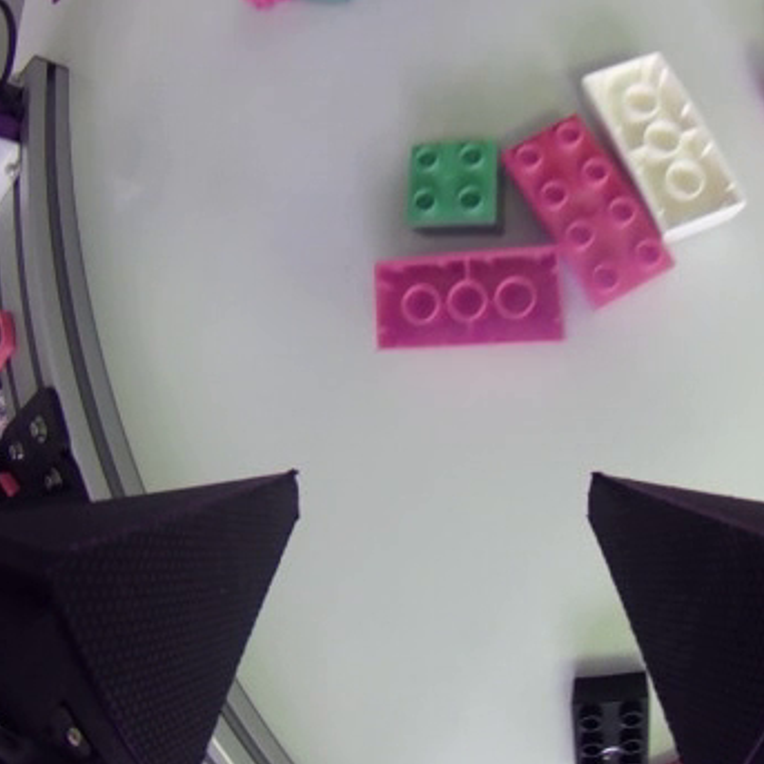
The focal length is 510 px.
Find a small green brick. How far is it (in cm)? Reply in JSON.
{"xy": [453, 201], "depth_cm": 16.8}
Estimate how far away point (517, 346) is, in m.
0.182
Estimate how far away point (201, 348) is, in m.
0.222
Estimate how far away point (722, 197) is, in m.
0.142
